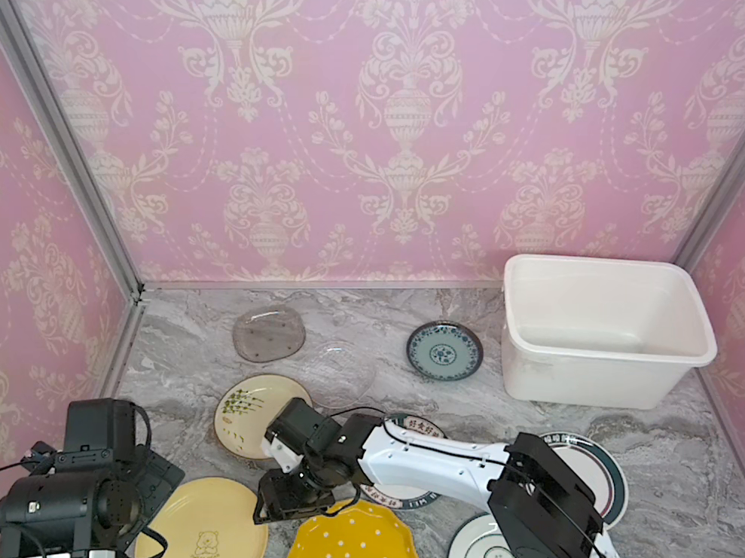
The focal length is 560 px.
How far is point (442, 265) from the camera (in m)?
1.242
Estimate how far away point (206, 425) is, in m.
1.013
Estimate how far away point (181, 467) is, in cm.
96.4
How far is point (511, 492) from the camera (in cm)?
54.3
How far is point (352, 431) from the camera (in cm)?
69.4
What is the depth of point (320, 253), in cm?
121.0
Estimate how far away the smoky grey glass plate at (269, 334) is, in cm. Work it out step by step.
True size ≈ 14.6 cm
Edges: (233, 334), (305, 334)
Size in the image = 305 - 233 = 72 px
Distance = focal length * true size / size in the image = 560 * 14.6 / 72 = 113.6 cm
